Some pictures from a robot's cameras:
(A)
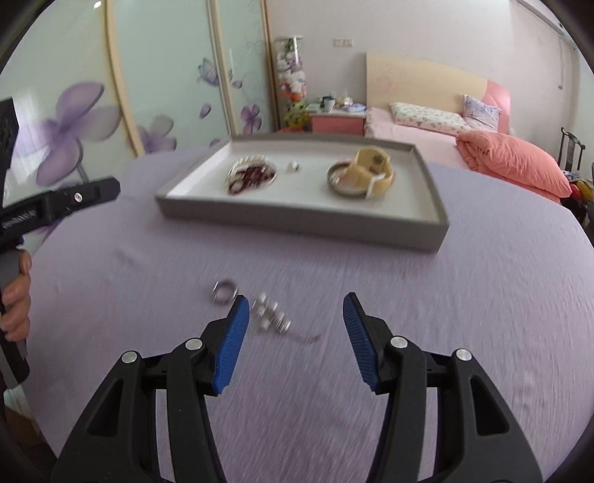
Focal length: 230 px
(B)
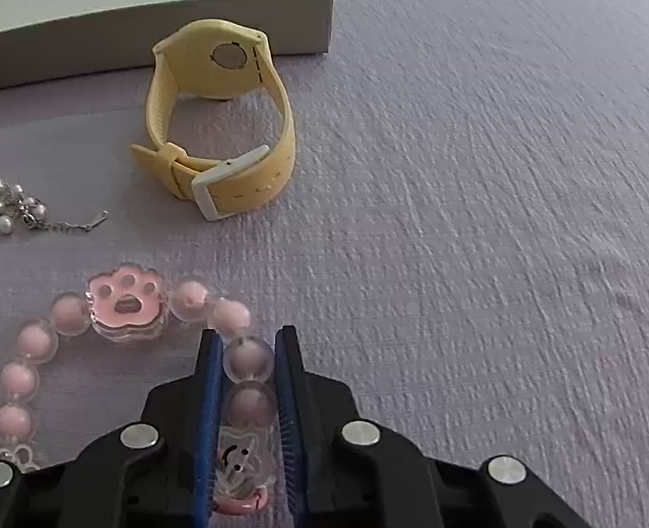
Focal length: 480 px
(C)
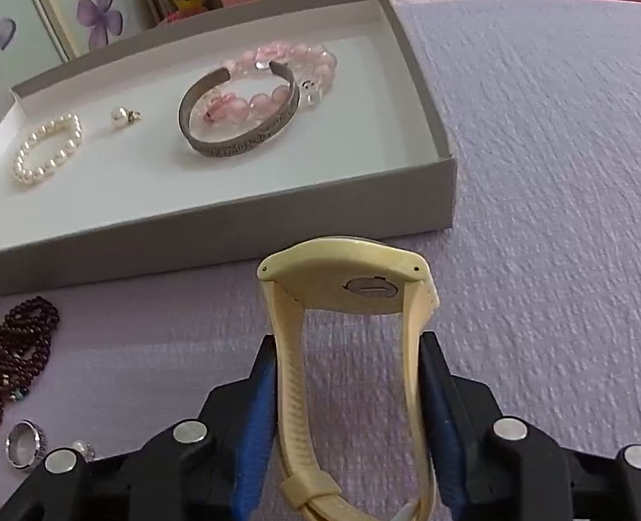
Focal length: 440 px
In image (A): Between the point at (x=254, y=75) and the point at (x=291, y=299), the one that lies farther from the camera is the point at (x=254, y=75).
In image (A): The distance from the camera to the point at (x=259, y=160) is 34 cm.
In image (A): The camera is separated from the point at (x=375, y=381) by 6 cm.
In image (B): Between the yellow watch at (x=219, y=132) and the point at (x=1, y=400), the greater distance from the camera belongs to the yellow watch at (x=219, y=132).
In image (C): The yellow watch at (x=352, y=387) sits 14 cm from the camera.
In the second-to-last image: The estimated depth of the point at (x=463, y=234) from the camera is 16 cm.
